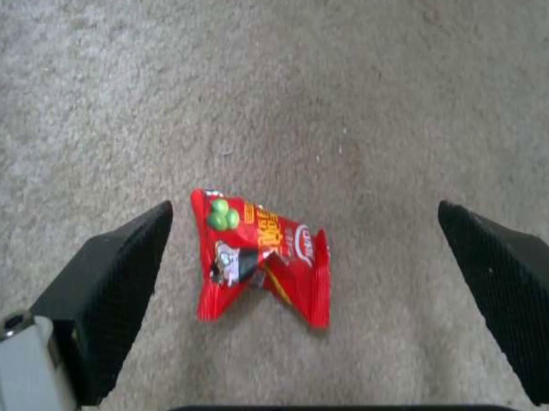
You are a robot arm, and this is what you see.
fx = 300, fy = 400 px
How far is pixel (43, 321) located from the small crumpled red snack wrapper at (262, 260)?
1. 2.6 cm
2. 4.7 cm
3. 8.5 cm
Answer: 3. 8.5 cm
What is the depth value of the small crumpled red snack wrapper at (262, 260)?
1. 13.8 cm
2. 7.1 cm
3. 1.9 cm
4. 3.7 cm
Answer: 1. 13.8 cm
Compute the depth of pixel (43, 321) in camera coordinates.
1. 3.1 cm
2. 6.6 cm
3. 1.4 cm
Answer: 2. 6.6 cm
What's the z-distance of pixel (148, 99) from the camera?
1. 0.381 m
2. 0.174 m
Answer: 2. 0.174 m
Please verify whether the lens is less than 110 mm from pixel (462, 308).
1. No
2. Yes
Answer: 1. No
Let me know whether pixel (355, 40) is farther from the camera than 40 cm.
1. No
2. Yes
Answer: 1. No
